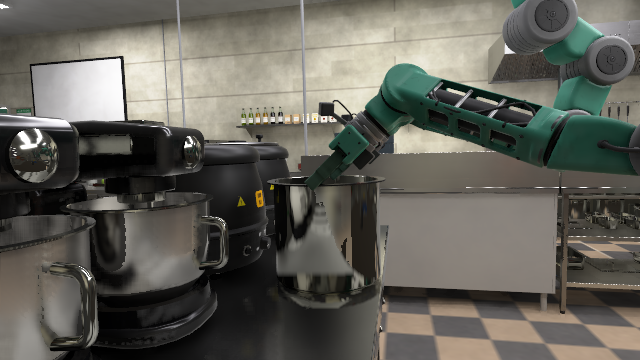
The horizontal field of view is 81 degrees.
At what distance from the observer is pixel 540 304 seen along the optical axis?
2.576m

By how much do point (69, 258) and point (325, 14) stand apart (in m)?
5.545

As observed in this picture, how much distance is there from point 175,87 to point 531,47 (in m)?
5.864

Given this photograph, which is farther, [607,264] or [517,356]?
[607,264]

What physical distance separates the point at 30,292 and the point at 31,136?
13.9 cm

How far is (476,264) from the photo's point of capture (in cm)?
258.7

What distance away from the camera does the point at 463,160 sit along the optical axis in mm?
2523

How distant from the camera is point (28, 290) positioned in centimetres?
33.5

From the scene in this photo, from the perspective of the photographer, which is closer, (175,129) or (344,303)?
(175,129)

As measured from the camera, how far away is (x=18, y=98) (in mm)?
6530

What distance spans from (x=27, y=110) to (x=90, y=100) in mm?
1300

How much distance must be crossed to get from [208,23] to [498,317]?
5.409 m

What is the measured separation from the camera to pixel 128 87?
19.956ft

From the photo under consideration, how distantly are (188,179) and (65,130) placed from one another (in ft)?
1.321

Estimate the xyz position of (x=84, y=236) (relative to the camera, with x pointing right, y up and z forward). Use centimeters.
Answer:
(-25.1, -6.0, 40.4)

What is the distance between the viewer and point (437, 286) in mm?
2653

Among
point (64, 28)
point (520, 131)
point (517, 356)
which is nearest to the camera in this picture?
point (520, 131)

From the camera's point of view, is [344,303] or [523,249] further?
[523,249]

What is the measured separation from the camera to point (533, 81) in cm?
488.5

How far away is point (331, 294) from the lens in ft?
2.413

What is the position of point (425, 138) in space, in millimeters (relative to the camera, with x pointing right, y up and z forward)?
(1455, 572, 5221)

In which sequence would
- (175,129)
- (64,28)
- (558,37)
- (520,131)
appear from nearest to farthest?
(520,131) < (175,129) < (558,37) < (64,28)

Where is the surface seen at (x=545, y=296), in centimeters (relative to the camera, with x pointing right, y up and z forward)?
(151.8, -78.4, 254.9)
